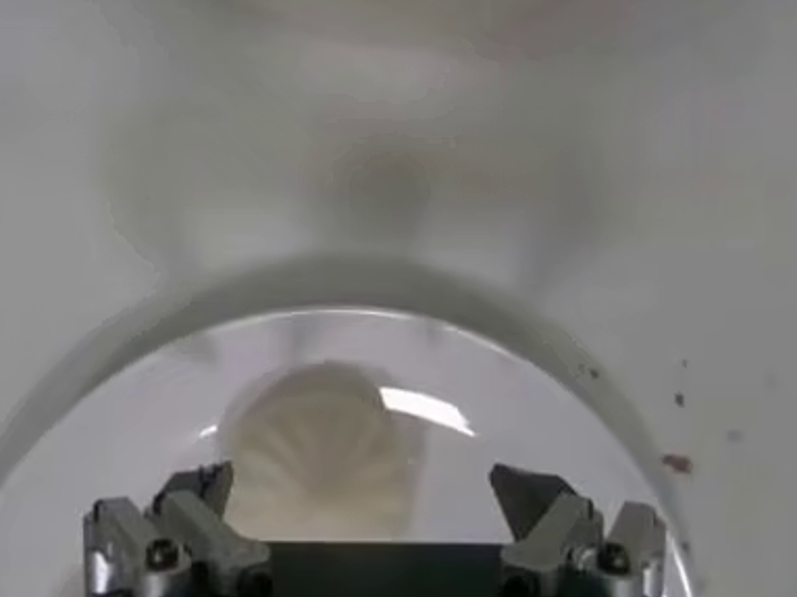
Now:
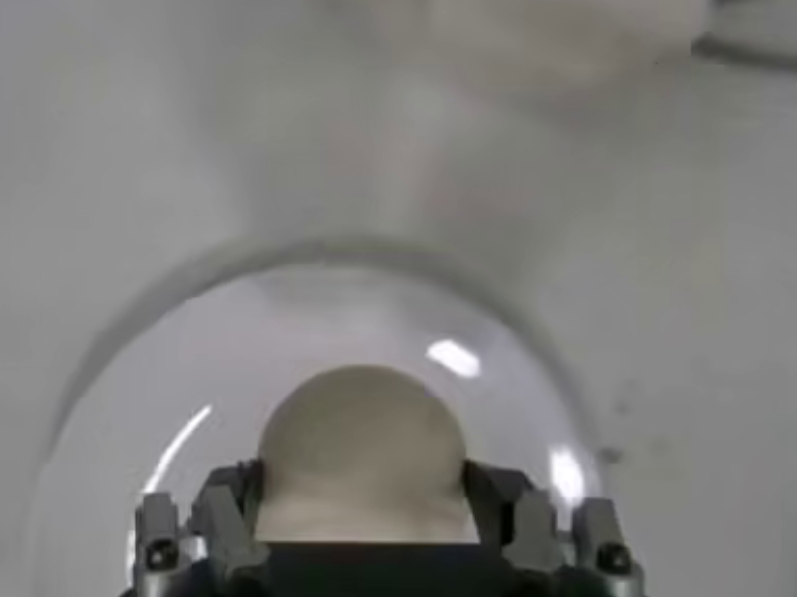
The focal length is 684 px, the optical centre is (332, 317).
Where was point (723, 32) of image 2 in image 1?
out of view
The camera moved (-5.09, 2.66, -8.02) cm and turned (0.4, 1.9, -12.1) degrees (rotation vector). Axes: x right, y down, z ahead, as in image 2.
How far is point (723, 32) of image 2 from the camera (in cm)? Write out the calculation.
In image 1: out of view, so can't triangulate
Depth: about 42.1 cm
